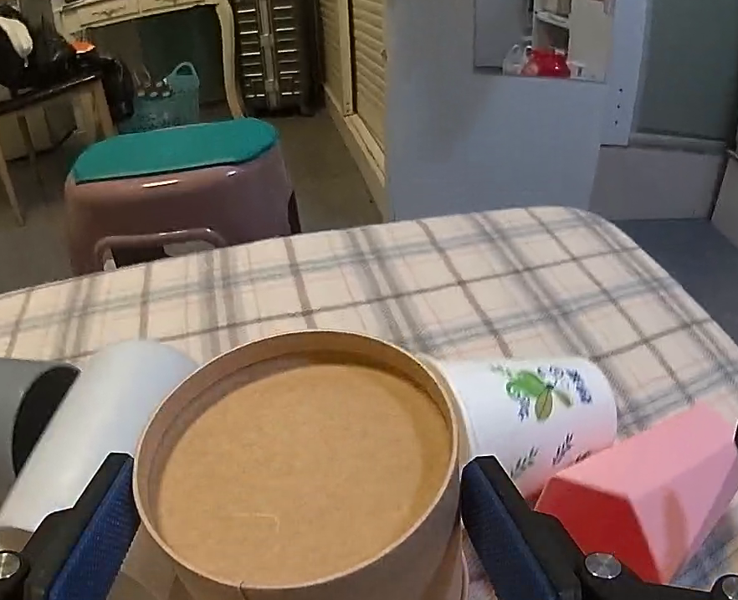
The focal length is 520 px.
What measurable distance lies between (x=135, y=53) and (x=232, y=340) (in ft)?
7.616

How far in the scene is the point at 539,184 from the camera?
132.7 cm

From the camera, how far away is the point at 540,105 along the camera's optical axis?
1.182 metres

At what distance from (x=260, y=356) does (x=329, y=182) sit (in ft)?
5.309

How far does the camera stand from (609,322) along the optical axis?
31.1cm

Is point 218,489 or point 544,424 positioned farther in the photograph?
point 544,424

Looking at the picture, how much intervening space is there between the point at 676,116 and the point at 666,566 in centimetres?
160.4

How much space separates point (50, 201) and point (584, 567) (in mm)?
2037

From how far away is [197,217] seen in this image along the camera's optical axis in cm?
63.1

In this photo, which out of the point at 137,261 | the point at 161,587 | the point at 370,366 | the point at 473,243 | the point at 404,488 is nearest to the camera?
the point at 404,488

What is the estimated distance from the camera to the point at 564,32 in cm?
115.7

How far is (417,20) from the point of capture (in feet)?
3.270

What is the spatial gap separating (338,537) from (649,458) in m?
0.135

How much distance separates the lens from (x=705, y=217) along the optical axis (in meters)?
1.566

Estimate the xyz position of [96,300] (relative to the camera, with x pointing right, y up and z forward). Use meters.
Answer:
(-0.191, 0.002, 0.328)

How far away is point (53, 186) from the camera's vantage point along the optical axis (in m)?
1.750

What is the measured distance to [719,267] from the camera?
4.358 ft

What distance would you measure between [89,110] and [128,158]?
1.967 m

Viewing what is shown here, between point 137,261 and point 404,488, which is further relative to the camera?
point 137,261

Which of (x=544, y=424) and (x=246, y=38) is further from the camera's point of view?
(x=246, y=38)

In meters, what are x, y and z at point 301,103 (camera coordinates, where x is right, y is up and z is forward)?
(-0.282, 0.883, 2.179)

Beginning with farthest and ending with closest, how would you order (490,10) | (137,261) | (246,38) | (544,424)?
(246,38), (490,10), (137,261), (544,424)

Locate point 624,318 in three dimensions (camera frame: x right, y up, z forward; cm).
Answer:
(17.2, -1.0, 31.6)
